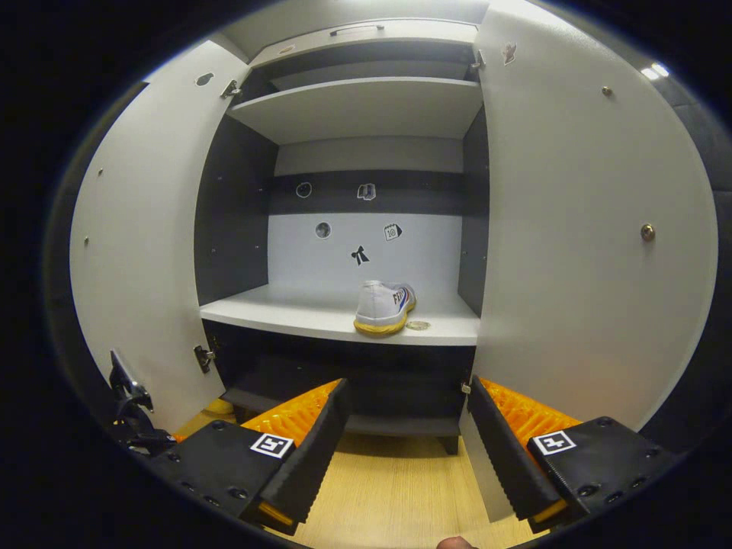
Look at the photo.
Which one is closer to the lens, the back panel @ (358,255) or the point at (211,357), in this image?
The point at (211,357).
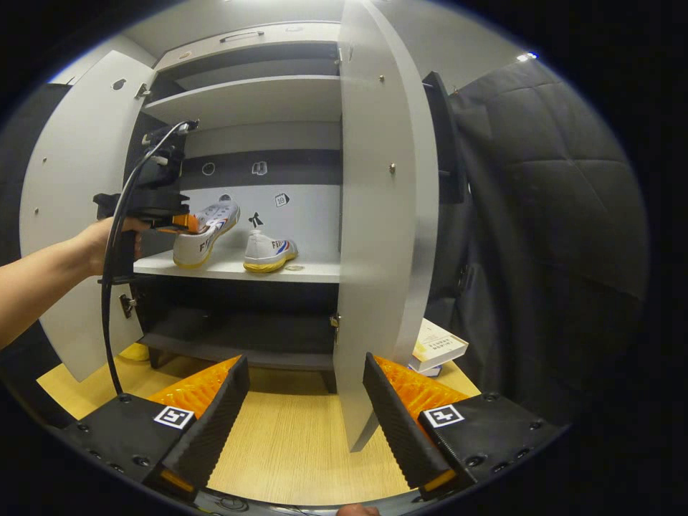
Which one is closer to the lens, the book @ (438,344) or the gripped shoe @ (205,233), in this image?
The gripped shoe.
